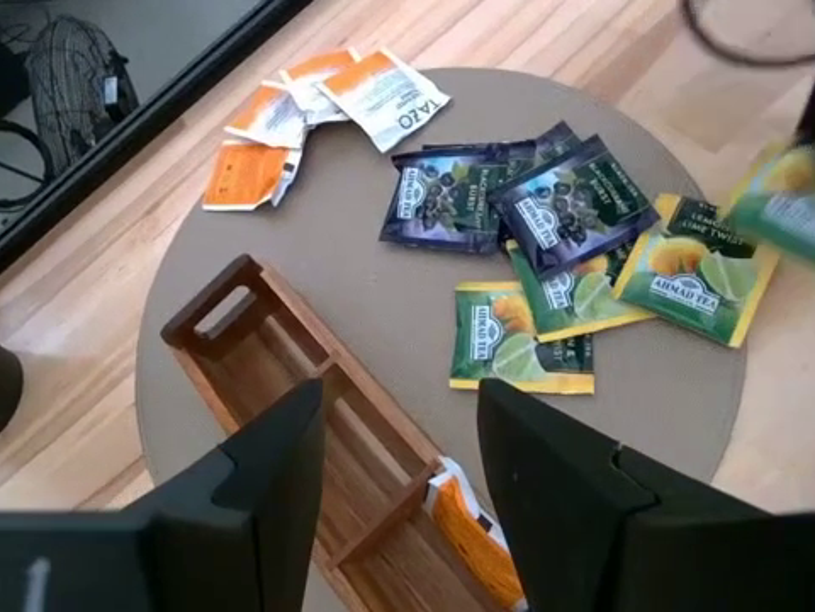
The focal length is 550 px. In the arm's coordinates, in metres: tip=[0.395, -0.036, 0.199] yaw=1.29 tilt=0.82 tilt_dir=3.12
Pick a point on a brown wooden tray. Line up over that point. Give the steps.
Brown wooden tray: at (389, 561)
Where the gripper would land: (467, 490)
Gap right in the image ≈ -0.048 m
Gap up in the image ≈ -0.026 m
Image right, in the arm's axes = (cos(yaw), sin(yaw)) = (cos(1.29), sin(1.29)) = (0.277, 0.961)
Image up, in the arm's axes = (-sin(yaw), cos(yaw)) = (-0.961, 0.277)
Move = gap right * image right + gap up * image up = -0.048 * (0.277, 0.961) + (-0.026) * (-0.961, 0.277) = (0.012, -0.053) m
New position = tip + move = (0.395, -0.036) + (0.012, -0.053) = (0.407, -0.089) m
Length of the move = sqrt(0.012^2 + (-0.053)^2) = 0.054 m
Lined up before moving (within 0.02 m)? 0.054 >= 0.02, so no
